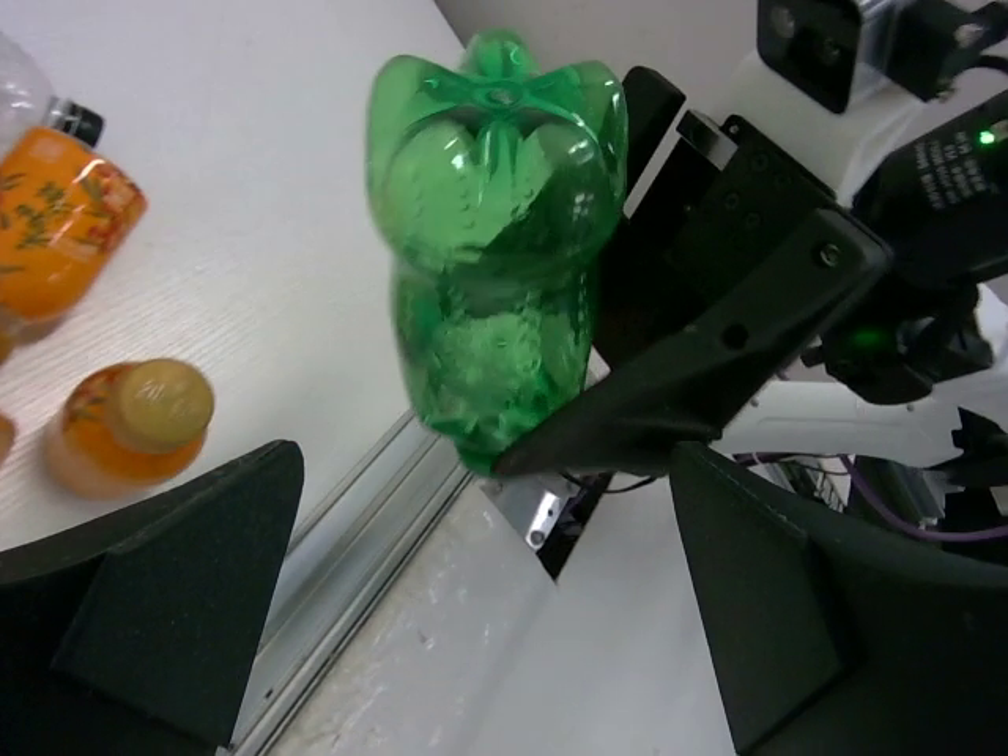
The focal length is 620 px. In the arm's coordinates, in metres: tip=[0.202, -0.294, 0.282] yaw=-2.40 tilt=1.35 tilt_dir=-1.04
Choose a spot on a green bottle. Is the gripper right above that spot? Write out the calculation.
Green bottle: at (498, 156)
Spot straight below the gripper: (160, 554)
Offset right in the picture ≈ -0.028 m, after correcting for the viewing angle (in raw pixels, the point is right of the landing spot)
Offset up in the picture ≈ 0.049 m
Picture right, in the arm's axes = (cos(yaw), sin(yaw)) = (cos(-2.40), sin(-2.40)) = (-0.737, -0.675)
Picture up, in the arm's axes = (-sin(yaw), cos(yaw)) = (0.675, -0.737)
Move = offset right · picture right + offset up · picture up = -0.028 · (-0.737, -0.675) + 0.049 · (0.675, -0.737) = (0.054, -0.017) m
Target = tip + move = (0.202, -0.294) + (0.054, -0.017) = (0.256, -0.311) m
Length of the move = √(0.054² + (-0.017)²) = 0.057 m
Lined up (within 0.02 m)? 0.057 ≥ 0.02, so no
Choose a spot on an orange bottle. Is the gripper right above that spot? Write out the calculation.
Orange bottle: at (128, 432)
Spot straight below the gripper: (160, 554)
Offset right in the picture ≈ -0.047 m
Offset up in the picture ≈ 0.038 m
Picture right, in the arm's axes = (cos(yaw), sin(yaw)) = (cos(-2.40), sin(-2.40)) = (-0.737, -0.675)
Picture up, in the arm's axes = (-sin(yaw), cos(yaw)) = (0.675, -0.737)
Move = offset right · picture right + offset up · picture up = -0.047 · (-0.737, -0.675) + 0.038 · (0.675, -0.737) = (0.060, 0.004) m
Target = tip + move = (0.202, -0.294) + (0.060, 0.004) = (0.262, -0.290) m
Length of the move = √(0.060² + 0.004²) = 0.060 m
Lined up (within 0.02 m)? 0.060 ≥ 0.02, so no
